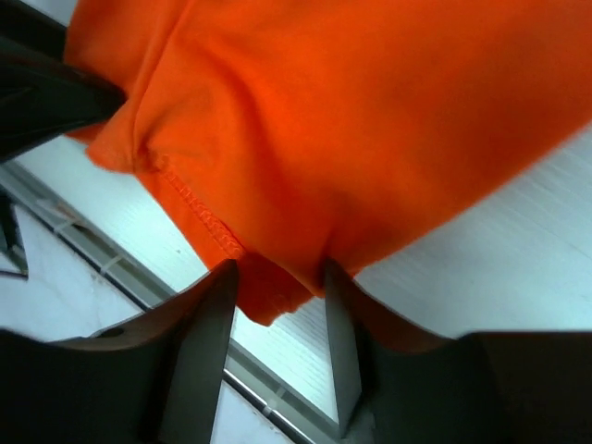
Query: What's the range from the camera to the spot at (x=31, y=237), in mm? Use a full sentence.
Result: Measured from the camera, the spot at (x=31, y=237) is 303 millimetres away.
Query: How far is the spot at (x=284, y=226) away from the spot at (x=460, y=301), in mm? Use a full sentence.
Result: The estimated distance from the spot at (x=460, y=301) to the spot at (x=284, y=226) is 74 millimetres.
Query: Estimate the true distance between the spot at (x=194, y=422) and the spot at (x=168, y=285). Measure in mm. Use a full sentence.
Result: The segment joining the spot at (x=194, y=422) and the spot at (x=168, y=285) has a length of 171 millimetres.
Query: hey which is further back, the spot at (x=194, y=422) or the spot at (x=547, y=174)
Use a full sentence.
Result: Comparing the spot at (x=194, y=422) with the spot at (x=547, y=174), the object at greater depth is the spot at (x=547, y=174).
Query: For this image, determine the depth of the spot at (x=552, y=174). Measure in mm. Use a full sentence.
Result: The estimated depth of the spot at (x=552, y=174) from the camera is 106 millimetres.
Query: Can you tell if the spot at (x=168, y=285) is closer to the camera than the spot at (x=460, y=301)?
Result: No.
